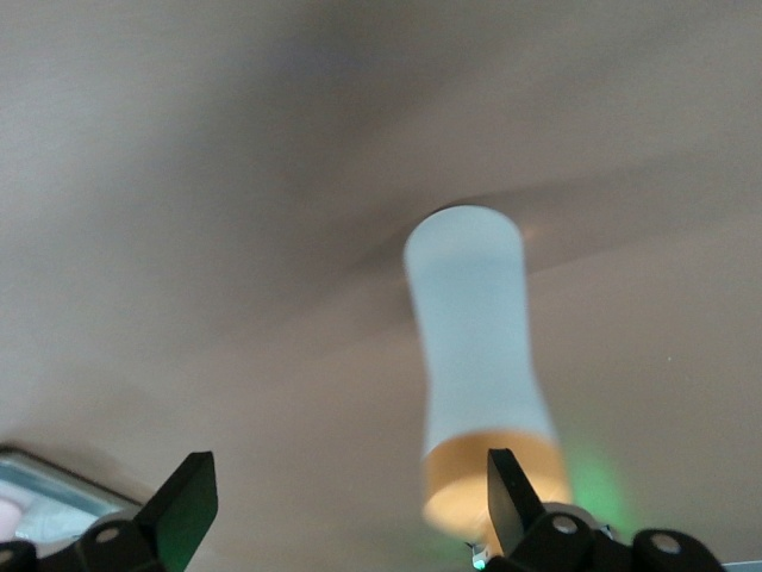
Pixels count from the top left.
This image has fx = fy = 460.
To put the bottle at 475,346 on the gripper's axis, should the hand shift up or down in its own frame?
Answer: Up
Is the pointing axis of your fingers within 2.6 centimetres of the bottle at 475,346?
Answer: No
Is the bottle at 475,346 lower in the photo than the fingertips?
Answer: No
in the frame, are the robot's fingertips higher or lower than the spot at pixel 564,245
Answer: Lower
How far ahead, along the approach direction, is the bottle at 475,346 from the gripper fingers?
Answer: Approx. 1.8 inches
